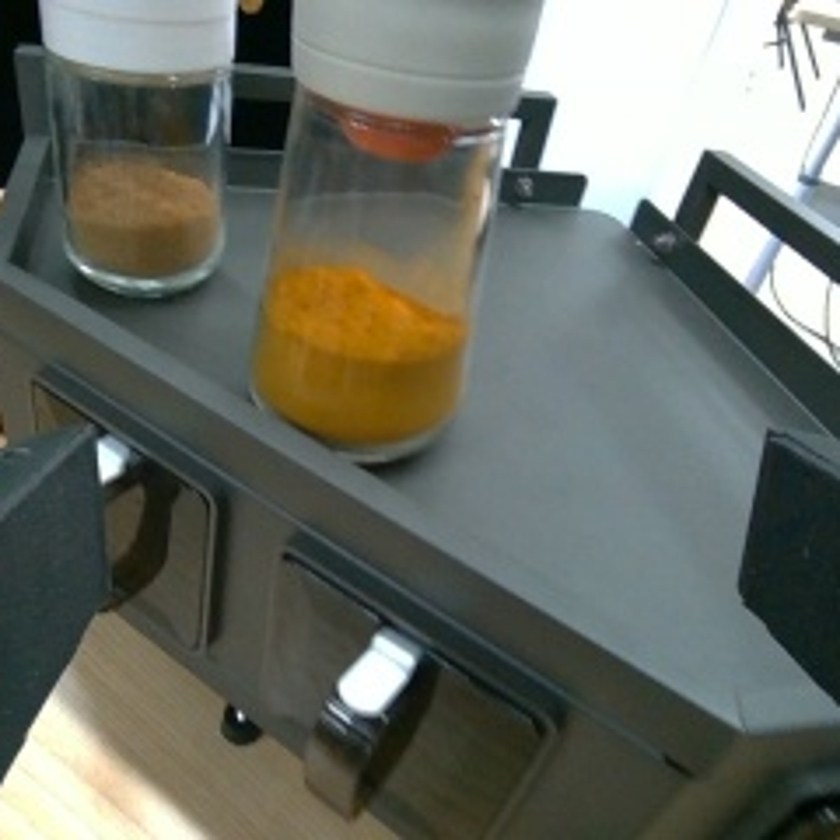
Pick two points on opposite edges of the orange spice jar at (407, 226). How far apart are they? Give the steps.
Actual span ≈ 5.4 cm
Endpoints: (277, 210), (486, 236)
Span in pixels = √((486 − 277)² + (236 − 210)²) = 211 px
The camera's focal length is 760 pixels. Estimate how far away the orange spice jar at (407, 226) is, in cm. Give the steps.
Distance from the camera = focal length × actual span ÷ span in pixels = 760 × 5.4 ÷ 211 = 19.5 cm
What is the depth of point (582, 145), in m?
1.632
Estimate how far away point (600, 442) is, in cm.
25.5
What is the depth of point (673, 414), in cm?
27.3
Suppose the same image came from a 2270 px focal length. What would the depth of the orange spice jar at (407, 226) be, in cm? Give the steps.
Distance from the camera = focal length × actual span ÷ span in pixels = 2270 × 5.4 ÷ 211 = 58.1 cm
